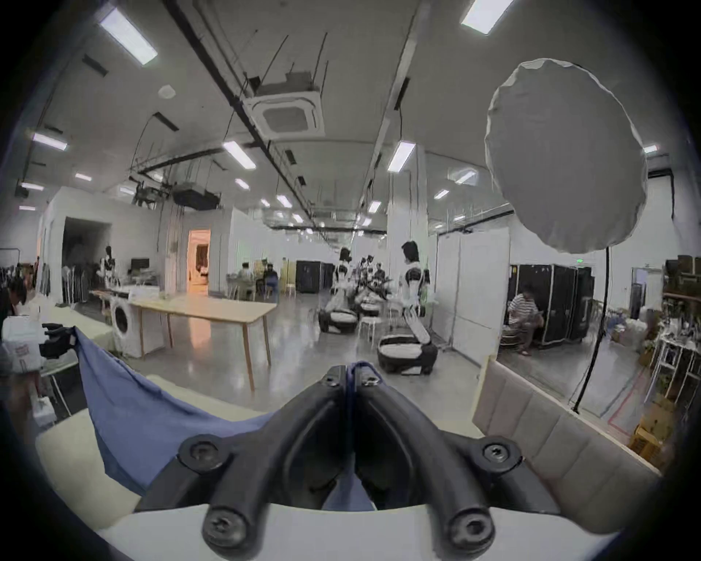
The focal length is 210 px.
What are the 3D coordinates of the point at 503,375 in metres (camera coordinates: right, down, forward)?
(0.666, 0.412, 0.679)

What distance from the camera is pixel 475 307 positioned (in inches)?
97.18

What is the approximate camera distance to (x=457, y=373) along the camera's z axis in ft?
7.192

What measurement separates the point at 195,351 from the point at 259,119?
11.270 ft

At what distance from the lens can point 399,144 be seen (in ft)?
10.069

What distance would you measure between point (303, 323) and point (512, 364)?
13.052 ft

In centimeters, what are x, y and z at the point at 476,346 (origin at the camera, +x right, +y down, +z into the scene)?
(168.3, 88.0, 235.4)

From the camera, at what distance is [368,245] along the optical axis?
7.526 meters

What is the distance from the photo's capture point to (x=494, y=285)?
2.126 meters

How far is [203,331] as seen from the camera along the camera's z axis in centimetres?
311.2

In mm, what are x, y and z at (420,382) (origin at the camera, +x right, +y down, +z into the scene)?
(767, 1128, 2035)

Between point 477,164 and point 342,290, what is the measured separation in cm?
644.7

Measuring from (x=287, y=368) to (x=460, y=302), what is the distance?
259.0 centimetres

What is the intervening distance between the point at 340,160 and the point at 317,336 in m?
6.012

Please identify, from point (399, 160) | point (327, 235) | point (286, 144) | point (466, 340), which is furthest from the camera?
point (327, 235)

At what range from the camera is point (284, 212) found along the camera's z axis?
306.92 inches

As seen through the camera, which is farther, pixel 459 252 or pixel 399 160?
pixel 399 160

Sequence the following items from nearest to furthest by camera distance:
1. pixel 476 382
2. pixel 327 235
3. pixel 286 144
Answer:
1. pixel 476 382
2. pixel 286 144
3. pixel 327 235

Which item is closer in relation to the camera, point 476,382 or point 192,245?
point 476,382

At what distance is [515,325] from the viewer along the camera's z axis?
103.79 inches

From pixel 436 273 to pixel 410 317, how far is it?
174.1 cm

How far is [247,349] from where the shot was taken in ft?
5.420

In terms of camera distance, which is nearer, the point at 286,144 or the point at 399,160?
the point at 399,160
